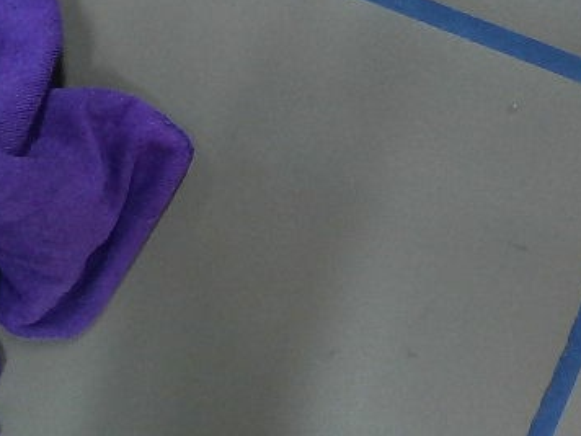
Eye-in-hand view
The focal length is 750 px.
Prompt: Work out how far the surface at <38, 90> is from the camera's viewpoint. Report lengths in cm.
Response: 28.4 centimetres

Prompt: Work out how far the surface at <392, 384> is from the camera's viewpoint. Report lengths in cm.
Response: 32.6 centimetres

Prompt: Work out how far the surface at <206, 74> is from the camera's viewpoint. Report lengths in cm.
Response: 32.6 centimetres

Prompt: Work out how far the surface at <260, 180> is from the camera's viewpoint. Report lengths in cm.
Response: 32.6 centimetres

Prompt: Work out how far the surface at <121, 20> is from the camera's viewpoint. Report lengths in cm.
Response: 32.8 centimetres

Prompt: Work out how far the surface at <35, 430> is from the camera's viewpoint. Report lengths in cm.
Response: 33.9 centimetres

